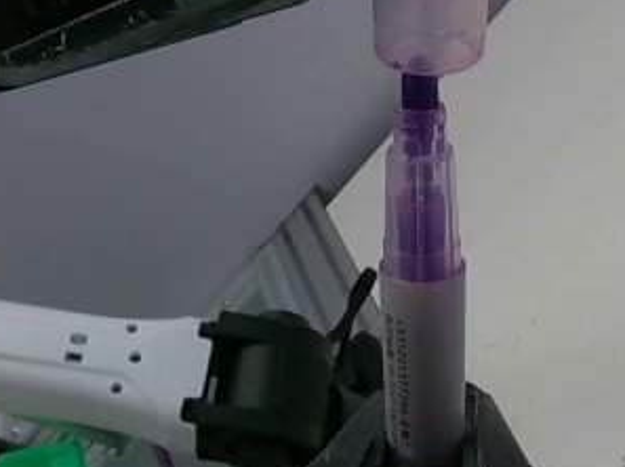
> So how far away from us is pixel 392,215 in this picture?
Roughly 9.9 cm from the viewpoint.
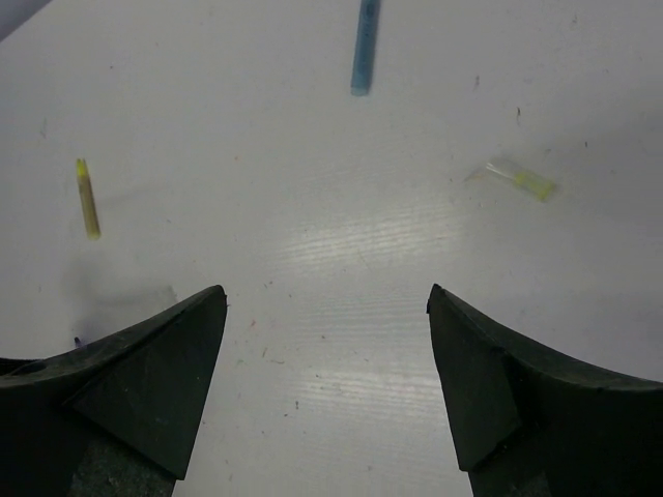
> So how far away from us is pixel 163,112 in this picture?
Roughly 42.7 cm from the viewpoint.
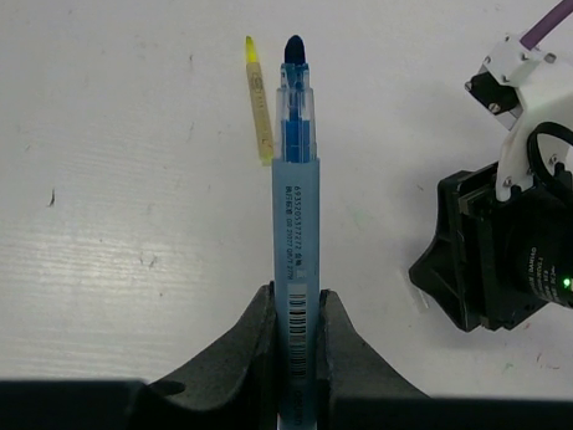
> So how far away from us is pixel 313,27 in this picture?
Roughly 42.0 cm from the viewpoint.
